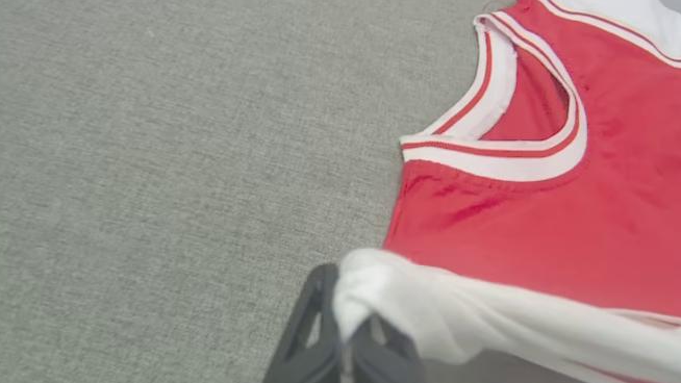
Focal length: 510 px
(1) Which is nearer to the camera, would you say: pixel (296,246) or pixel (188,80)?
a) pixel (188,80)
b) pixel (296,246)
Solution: b
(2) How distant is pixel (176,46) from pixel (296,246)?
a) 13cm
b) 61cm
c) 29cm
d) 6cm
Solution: a
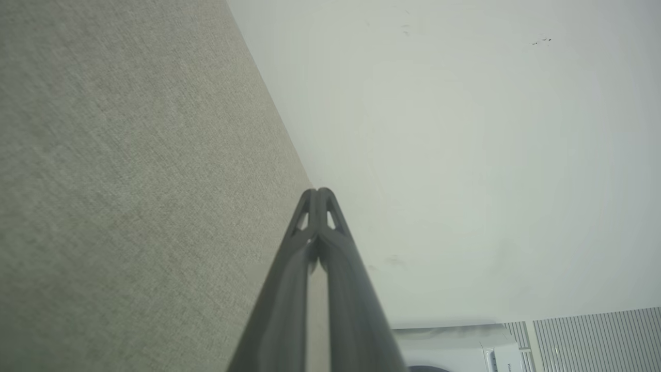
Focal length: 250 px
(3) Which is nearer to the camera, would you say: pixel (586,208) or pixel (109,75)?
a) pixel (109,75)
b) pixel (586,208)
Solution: a
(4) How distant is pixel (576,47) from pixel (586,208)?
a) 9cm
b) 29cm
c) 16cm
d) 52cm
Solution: d
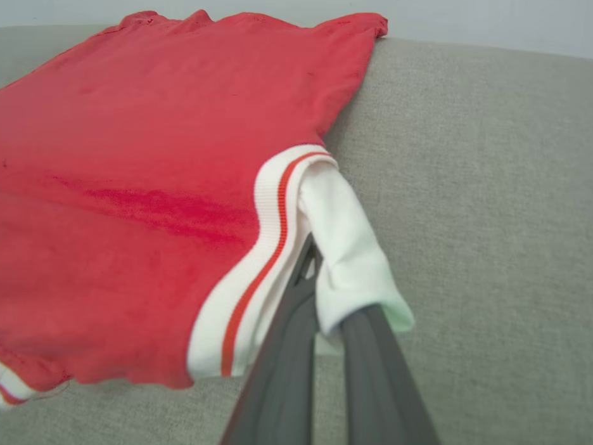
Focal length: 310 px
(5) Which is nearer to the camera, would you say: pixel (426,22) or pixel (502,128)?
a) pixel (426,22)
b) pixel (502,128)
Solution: b
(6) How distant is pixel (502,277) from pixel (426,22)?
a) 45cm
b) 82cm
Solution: a
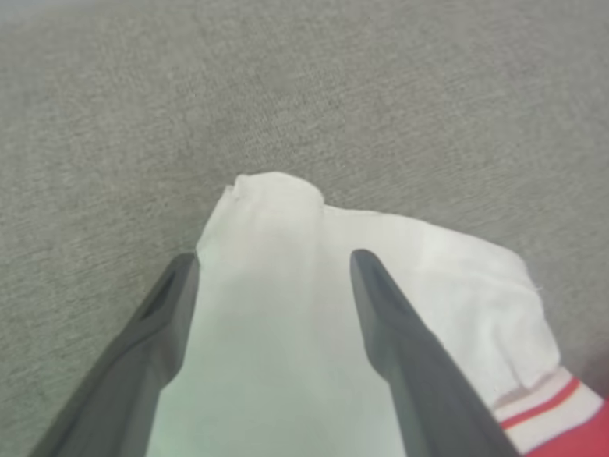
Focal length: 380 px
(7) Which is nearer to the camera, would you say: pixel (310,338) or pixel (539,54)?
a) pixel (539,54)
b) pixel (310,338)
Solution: b
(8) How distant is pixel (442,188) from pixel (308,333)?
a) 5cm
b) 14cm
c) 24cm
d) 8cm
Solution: d
